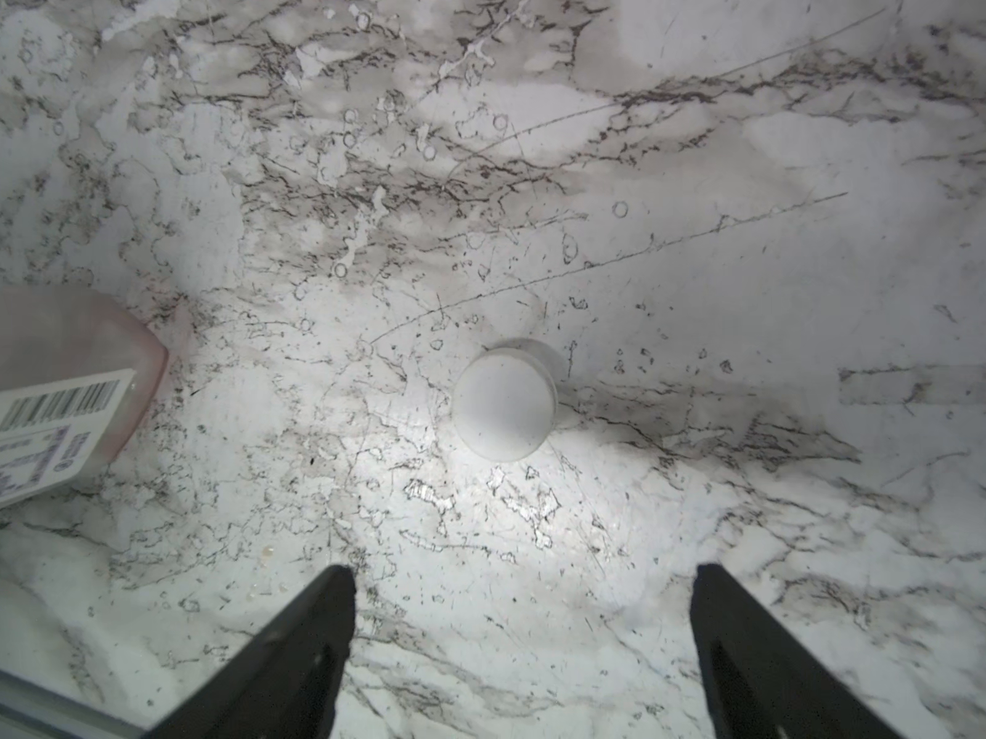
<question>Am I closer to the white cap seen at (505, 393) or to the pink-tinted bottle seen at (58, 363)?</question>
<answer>the white cap</answer>
